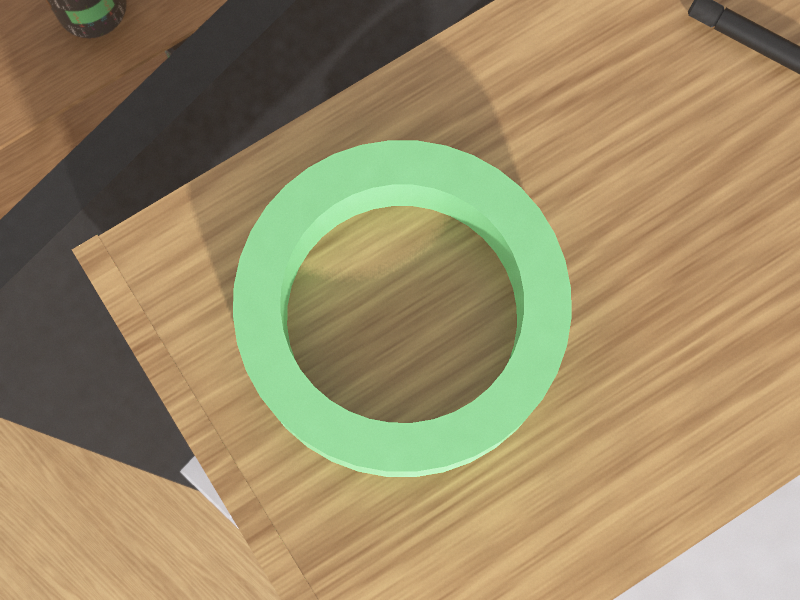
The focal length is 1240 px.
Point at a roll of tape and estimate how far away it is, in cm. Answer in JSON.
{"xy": [427, 188], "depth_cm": 39.6}
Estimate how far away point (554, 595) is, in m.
0.392
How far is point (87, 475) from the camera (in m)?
1.604
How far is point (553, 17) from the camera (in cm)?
43.2
